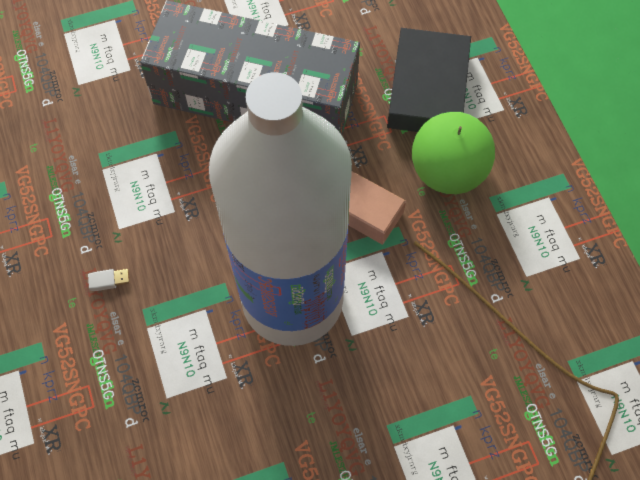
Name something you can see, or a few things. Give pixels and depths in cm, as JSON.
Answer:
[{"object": "USB stick", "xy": [107, 279], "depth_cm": 74.4}]

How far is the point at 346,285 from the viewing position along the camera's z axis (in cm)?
75.1

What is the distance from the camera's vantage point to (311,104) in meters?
0.751

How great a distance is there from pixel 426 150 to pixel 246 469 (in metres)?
0.303

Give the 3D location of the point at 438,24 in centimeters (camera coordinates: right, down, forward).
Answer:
(11.8, -21.4, 86.2)

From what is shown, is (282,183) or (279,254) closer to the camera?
(282,183)

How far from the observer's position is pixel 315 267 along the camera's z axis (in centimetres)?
58.3

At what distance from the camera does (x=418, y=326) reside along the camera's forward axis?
73.5cm

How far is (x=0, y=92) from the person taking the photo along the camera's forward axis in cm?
83.1

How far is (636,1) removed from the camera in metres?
1.839

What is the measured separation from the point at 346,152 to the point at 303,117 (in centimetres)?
5.9

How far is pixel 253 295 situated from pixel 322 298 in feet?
0.169

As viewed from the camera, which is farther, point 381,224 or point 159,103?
point 159,103

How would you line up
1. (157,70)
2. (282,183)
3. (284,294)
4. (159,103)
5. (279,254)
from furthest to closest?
(159,103) > (157,70) > (284,294) > (279,254) > (282,183)

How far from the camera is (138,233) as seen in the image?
0.771 m

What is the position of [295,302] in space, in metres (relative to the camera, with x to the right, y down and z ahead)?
(-0.018, 0.046, 0.631)

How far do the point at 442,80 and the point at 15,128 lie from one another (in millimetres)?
402

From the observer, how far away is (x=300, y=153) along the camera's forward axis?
0.487m
